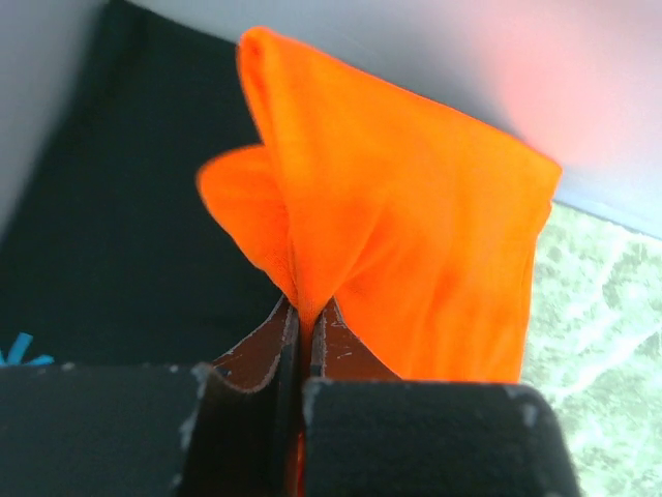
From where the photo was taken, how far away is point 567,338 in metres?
0.294

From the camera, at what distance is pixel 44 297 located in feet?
0.785

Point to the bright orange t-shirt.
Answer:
(414, 227)

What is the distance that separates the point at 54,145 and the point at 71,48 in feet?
0.199

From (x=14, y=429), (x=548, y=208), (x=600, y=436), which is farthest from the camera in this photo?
(x=600, y=436)

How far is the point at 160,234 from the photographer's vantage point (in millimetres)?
246

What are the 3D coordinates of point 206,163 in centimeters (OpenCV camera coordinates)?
(-7.6, -5.5, 25.0)

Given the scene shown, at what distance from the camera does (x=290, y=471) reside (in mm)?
76

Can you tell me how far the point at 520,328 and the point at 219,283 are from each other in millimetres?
194

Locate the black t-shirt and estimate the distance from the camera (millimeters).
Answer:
(115, 208), 246 millimeters

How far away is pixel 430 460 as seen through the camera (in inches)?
1.16

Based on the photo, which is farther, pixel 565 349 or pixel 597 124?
pixel 565 349

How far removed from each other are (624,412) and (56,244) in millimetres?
402

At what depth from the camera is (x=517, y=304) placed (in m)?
0.256

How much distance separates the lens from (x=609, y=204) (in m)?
0.292

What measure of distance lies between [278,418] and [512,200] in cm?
23.0

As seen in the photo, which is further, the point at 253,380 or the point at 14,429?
the point at 253,380

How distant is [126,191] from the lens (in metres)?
0.247

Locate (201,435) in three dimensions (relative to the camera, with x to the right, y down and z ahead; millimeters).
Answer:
(-12, 17, 37)
